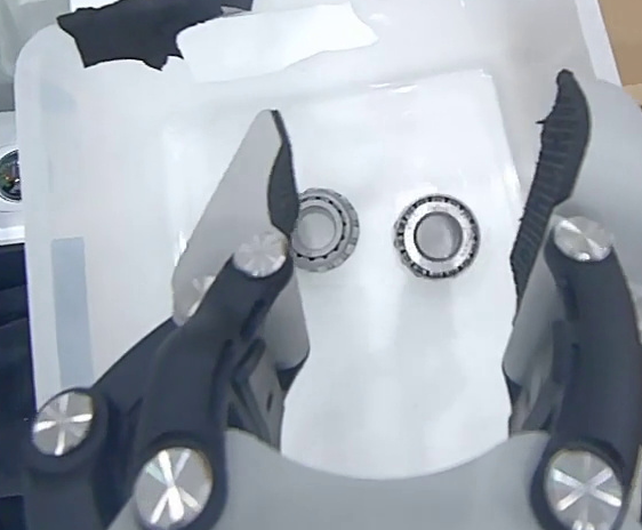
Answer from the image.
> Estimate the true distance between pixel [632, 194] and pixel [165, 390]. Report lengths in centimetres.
about 7.5 cm
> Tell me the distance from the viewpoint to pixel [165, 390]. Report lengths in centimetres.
about 7.9 cm
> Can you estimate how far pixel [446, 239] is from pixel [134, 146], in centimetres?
about 15.4 cm
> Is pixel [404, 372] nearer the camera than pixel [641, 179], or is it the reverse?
pixel [641, 179]
